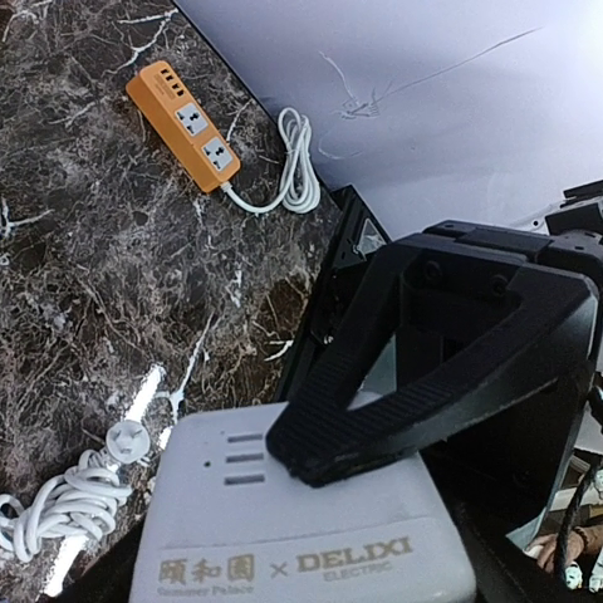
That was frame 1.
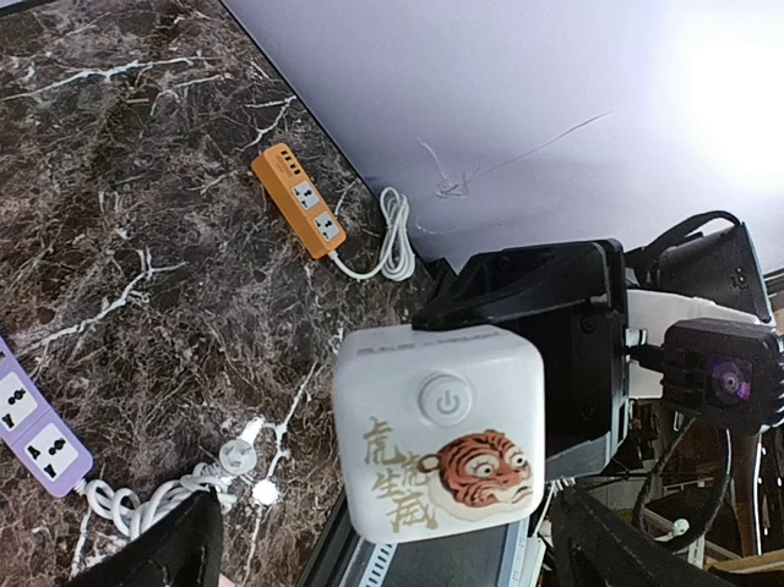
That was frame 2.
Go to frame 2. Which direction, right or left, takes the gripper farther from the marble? right
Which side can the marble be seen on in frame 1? left
